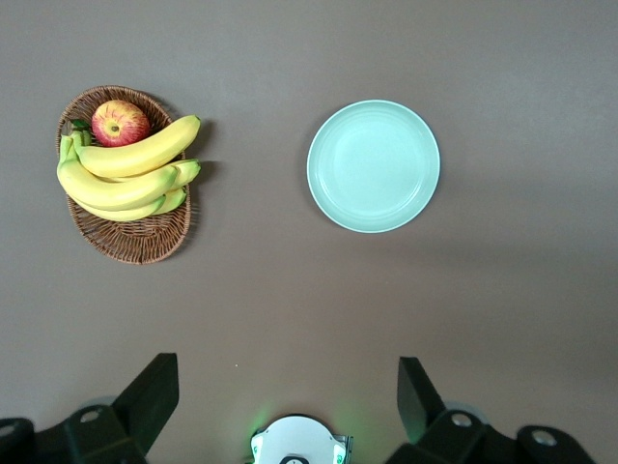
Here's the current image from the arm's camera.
Tell me how far it is between the plate at [374, 154] and the wicker basket at [147, 241]. (in millimeters) -> 405
Estimate how far from the lens the red-yellow apple is. (in millimeters) -> 525
How wide is the red-yellow apple from the gripper's point of view (millimeters)? -> 75
Can you estimate how wide the plate at [374, 154] actually is (millimeters)? -> 199
Distance of the wicker basket from the lens (millimeters)? -> 636
